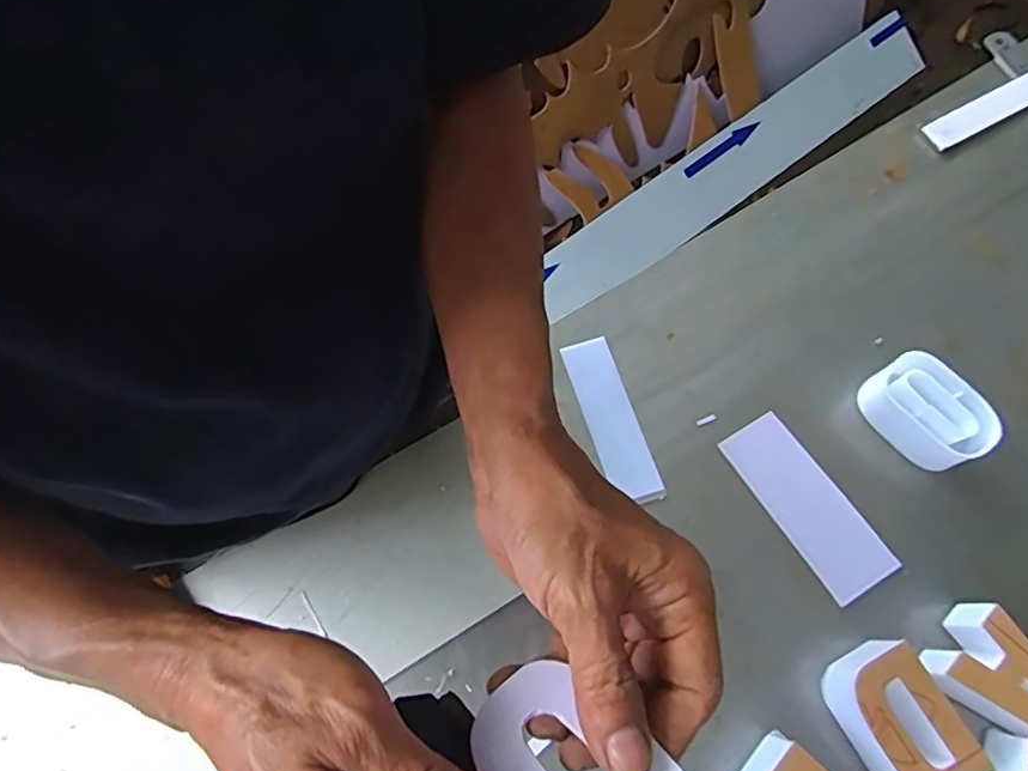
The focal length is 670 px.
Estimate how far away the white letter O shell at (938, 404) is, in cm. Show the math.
Endpoints: (885, 366), (977, 458)
True span ≈ 9.7 cm
Span in pixels = √((977 − 885)² + (458 − 366)²) = 130 px
Distance = focal length × true span / span in pixels = 670 × 9.7 / 130 = 50.0 cm
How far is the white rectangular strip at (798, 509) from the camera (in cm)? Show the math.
Endpoints: (746, 425), (872, 588)
True span ≈ 15.3 cm
Span in pixels = √((872 − 746)² + (588 − 425)²) = 206 px
Distance = focal length × true span / span in pixels = 670 × 15.3 / 206 = 49.8 cm
